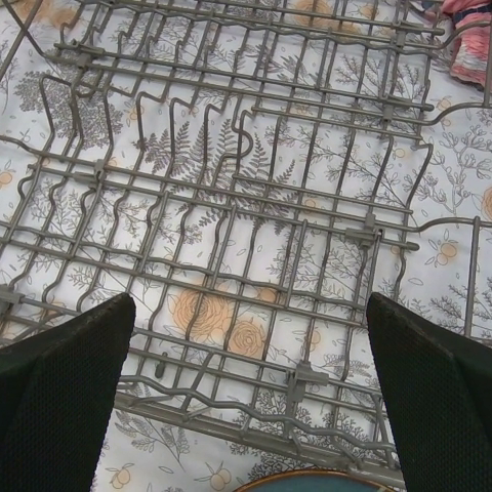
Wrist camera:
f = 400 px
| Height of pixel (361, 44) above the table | 0 cm |
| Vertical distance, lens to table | 31 cm |
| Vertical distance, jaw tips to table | 16 cm |
